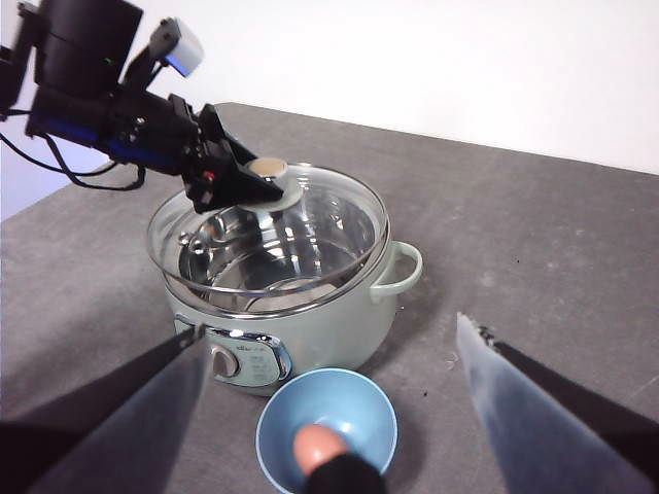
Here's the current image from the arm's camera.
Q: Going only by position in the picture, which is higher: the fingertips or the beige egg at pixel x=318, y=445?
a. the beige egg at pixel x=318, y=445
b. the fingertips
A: b.
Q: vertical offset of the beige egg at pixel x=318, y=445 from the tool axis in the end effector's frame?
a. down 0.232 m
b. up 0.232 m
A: a.
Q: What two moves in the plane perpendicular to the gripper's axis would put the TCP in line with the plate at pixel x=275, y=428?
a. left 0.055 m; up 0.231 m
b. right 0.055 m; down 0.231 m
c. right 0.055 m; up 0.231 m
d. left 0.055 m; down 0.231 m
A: d.
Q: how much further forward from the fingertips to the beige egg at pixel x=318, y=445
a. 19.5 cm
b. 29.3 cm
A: a.
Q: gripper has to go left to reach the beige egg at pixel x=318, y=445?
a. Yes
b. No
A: a.
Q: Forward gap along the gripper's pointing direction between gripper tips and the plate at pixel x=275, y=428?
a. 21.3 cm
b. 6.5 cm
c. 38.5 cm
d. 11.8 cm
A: a.
